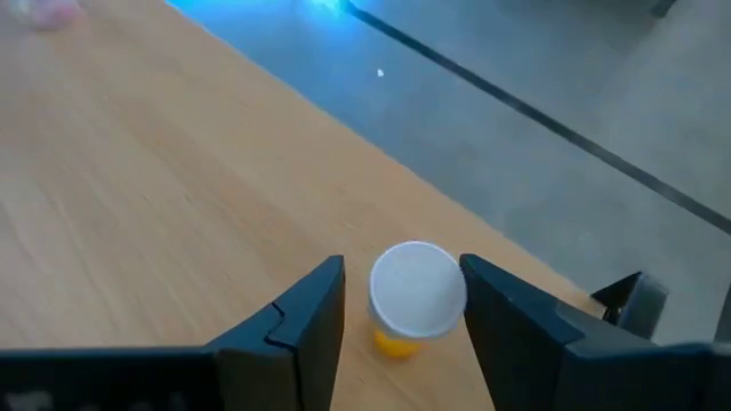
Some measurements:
Query: I'd like the distance from the camera to the white cap.
Result: About 0.092 m
